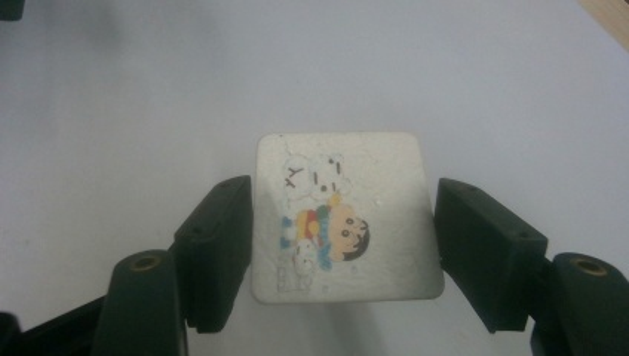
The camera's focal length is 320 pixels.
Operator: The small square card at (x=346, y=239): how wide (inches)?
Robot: About 2.0 inches
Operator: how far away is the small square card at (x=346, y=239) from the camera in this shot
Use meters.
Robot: About 0.091 meters
